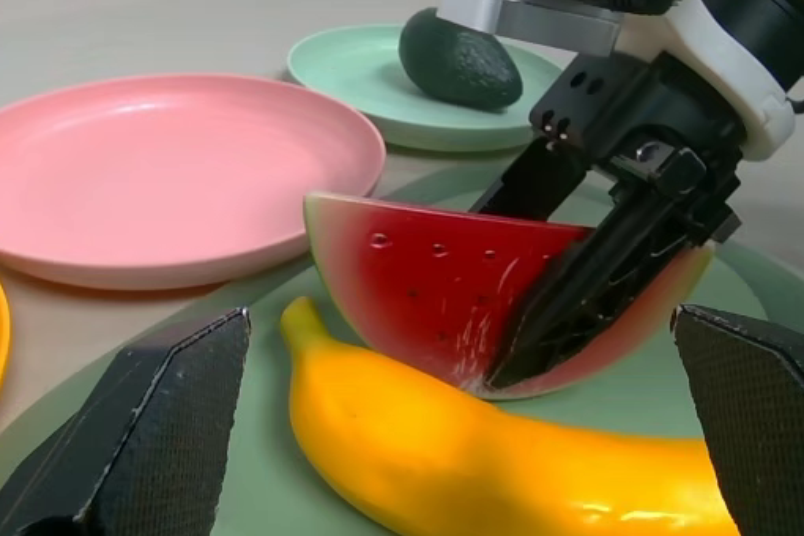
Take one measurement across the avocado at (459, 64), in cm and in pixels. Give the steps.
Physical span ≈ 8.8 cm
Endpoints: (400, 37), (520, 93)
Span in pixels = sqrt((520 - 400)^2 + (93 - 37)^2) = 132 px
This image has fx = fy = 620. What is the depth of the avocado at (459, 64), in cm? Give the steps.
Depth = focal length * physical span / span in pixels = 620 * 8.8 / 132 = 41.3 cm
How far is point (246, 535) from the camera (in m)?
0.16
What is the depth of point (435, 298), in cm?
19.2
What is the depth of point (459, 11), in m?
0.16
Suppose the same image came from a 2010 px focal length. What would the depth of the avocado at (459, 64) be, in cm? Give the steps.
Depth = focal length * physical span / span in pixels = 2010 * 8.8 / 132 = 134.0 cm
